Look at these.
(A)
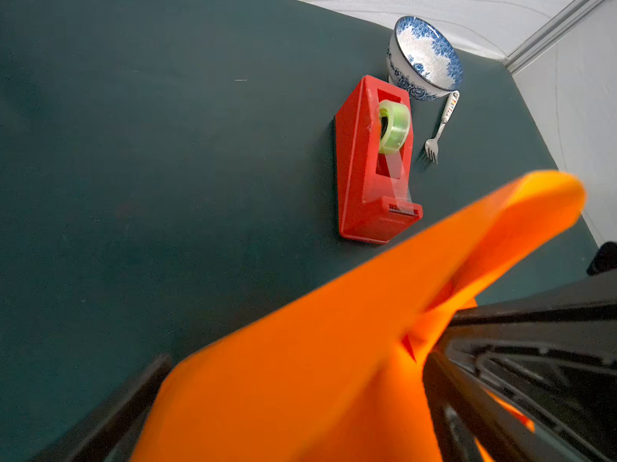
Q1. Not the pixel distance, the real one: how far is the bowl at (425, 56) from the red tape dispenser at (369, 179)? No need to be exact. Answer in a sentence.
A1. Measured point to point, the bowl at (425, 56) and the red tape dispenser at (369, 179) are 268 millimeters apart.

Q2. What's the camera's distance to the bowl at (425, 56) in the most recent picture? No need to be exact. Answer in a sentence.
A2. Relative to the camera, the bowl at (425, 56) in the most recent picture sits at a depth of 389 millimeters.

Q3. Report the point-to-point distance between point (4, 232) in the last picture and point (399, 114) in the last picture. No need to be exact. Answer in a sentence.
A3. From point (4, 232) in the last picture to point (399, 114) in the last picture it is 323 millimeters.

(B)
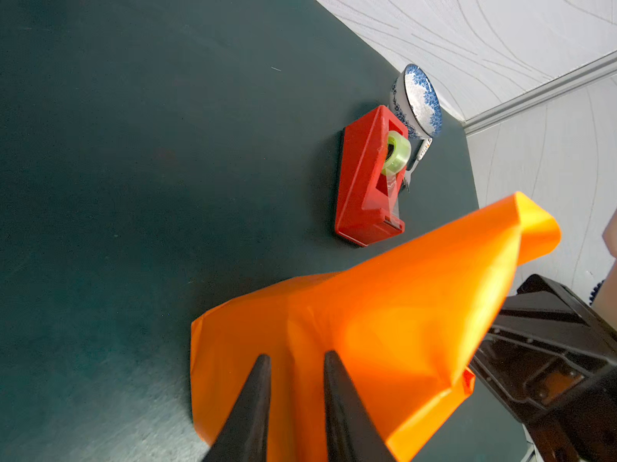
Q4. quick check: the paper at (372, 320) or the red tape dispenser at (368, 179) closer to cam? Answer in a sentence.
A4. Of the paper at (372, 320) and the red tape dispenser at (368, 179), the lower depth value goes to the paper.

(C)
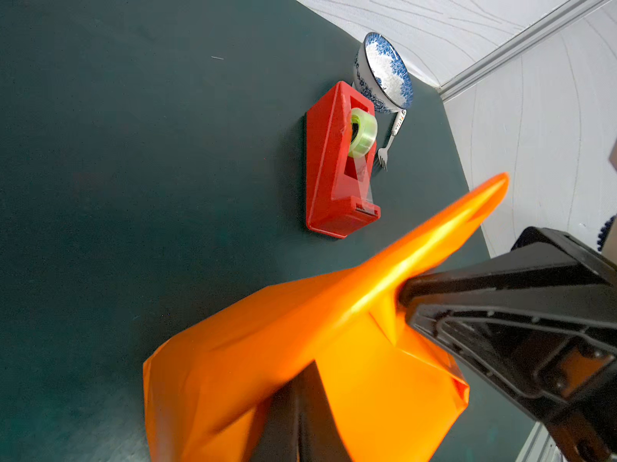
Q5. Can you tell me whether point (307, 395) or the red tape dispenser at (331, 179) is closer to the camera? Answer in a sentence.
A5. Measured from the camera, the closer of point (307, 395) and the red tape dispenser at (331, 179) is point (307, 395).

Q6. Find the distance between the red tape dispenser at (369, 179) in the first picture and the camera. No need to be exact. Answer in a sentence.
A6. The distance between the camera and the red tape dispenser at (369, 179) in the first picture comes out to 252 millimeters.

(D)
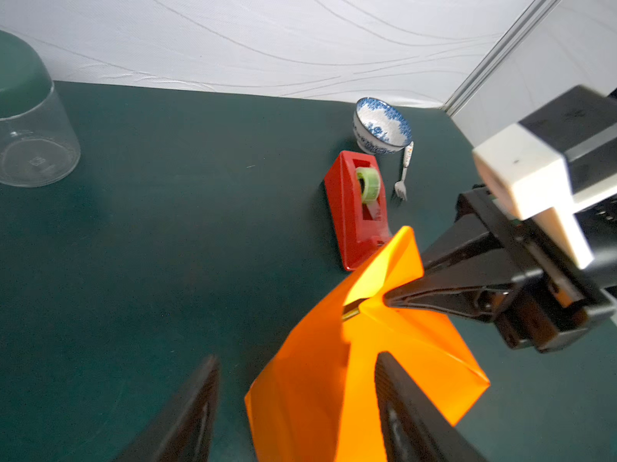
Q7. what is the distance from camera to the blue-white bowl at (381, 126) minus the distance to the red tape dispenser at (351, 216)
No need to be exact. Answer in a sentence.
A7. The depth of the blue-white bowl at (381, 126) minus the depth of the red tape dispenser at (351, 216) comes out to 161 millimeters.

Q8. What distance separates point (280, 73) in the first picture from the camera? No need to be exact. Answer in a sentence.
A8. The camera sees point (280, 73) in the first picture at a depth of 313 millimeters.

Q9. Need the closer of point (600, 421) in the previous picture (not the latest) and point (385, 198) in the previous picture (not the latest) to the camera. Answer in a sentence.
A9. Comparing point (600, 421) in the previous picture (not the latest) and point (385, 198) in the previous picture (not the latest), the smaller distance from the camera belongs to point (600, 421) in the previous picture (not the latest).

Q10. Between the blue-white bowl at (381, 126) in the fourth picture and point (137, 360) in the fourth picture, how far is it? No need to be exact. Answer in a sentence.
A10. The segment joining point (137, 360) in the fourth picture and the blue-white bowl at (381, 126) in the fourth picture has a length of 507 millimeters.

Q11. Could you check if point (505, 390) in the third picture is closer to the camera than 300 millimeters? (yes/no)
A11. yes

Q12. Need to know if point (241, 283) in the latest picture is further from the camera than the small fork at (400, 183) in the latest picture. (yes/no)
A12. no

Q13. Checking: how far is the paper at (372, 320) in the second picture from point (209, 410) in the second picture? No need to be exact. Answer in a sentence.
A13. The estimated distance from point (209, 410) in the second picture to the paper at (372, 320) in the second picture is 133 millimeters.

